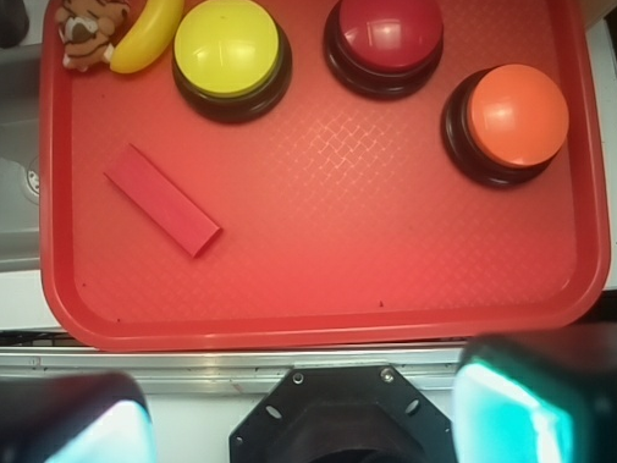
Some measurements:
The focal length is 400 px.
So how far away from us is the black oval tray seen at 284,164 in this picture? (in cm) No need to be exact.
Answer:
Not in view.
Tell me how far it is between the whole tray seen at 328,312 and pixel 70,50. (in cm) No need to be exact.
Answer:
26 centimeters.
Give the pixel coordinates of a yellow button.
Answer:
226,42
